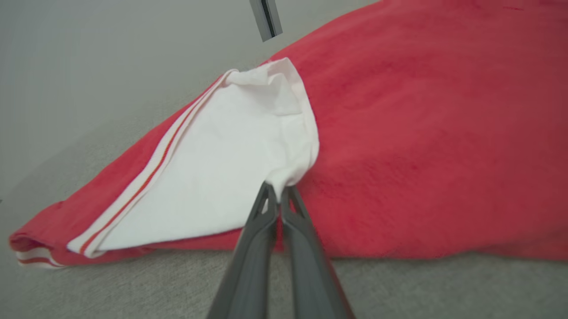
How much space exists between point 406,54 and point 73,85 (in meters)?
0.72

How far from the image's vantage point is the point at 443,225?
88 millimetres

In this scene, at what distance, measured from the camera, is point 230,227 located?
4.29 inches

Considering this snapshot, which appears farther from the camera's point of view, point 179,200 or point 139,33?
point 139,33

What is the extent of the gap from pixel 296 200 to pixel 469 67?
0.14 metres

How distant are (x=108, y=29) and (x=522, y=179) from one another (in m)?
0.71

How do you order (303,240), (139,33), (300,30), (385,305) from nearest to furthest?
1. (303,240)
2. (385,305)
3. (300,30)
4. (139,33)

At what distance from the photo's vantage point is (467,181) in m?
0.09

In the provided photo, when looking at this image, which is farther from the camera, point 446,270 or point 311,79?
point 311,79

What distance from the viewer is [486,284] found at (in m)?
0.09

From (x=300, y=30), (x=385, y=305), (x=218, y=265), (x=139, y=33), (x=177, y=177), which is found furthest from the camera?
(x=139, y=33)

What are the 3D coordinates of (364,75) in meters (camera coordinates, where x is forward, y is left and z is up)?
(0.143, -0.054, 0.063)

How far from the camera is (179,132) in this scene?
0.15 meters

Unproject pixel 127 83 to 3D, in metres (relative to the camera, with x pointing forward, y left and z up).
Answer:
(0.554, 0.410, 0.227)

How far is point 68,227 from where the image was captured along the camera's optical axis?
12.0 centimetres

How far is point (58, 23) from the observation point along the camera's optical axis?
428mm

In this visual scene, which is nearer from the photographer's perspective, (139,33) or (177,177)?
(177,177)

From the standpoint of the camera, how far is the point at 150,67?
0.55m

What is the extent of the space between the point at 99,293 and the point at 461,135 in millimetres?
214

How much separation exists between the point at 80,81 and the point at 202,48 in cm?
30.9

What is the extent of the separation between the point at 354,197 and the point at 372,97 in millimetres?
70

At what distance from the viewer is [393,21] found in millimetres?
165

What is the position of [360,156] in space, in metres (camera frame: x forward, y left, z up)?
(0.108, -0.038, 0.007)
